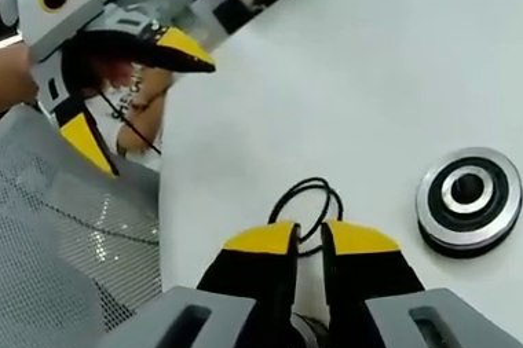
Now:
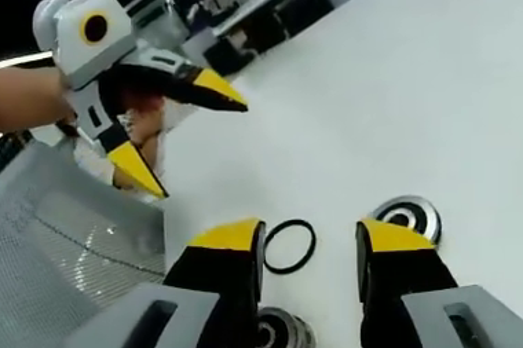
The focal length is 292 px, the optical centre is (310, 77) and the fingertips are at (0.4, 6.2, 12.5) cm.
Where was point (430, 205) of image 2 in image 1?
[505, 160]
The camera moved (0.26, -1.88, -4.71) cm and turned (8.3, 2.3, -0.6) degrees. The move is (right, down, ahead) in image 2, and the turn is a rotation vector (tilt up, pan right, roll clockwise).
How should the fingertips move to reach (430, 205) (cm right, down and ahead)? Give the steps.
In image 1: (505, 160)
Lens distortion: too large to triangulate
Depth by eye ≈ 13.6 cm
Right of the camera ≈ 6.4 cm
Down from the camera ≈ 6.9 cm
Offset = (right, down, depth) − fingertips = (6.4, 6.9, 13.6) − (0.4, 6.2, 12.5) = (6.0, 0.7, 1.1) cm
Is that point where the fingertips would close? no
